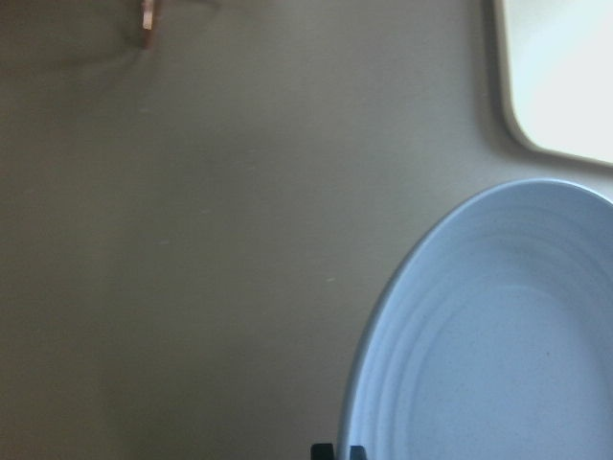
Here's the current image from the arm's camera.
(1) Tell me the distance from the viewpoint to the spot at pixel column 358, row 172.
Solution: About 12.3 inches
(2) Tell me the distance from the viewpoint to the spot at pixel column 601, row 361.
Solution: About 8.9 inches
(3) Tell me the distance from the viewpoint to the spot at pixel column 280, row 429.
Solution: About 10.0 inches
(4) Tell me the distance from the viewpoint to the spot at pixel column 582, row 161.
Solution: About 17.1 inches
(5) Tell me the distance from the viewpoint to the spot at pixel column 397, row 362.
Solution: About 7.1 inches
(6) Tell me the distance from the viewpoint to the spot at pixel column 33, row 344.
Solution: About 7.9 inches
